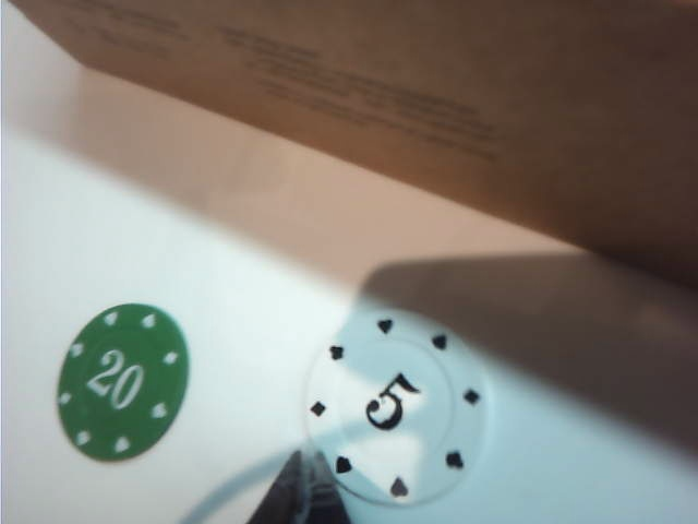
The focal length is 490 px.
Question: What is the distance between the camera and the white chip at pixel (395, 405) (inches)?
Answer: 4.1

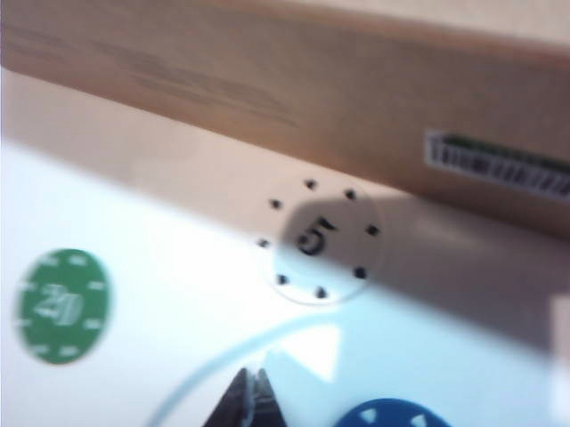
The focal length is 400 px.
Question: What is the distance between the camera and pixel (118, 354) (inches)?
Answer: 5.1

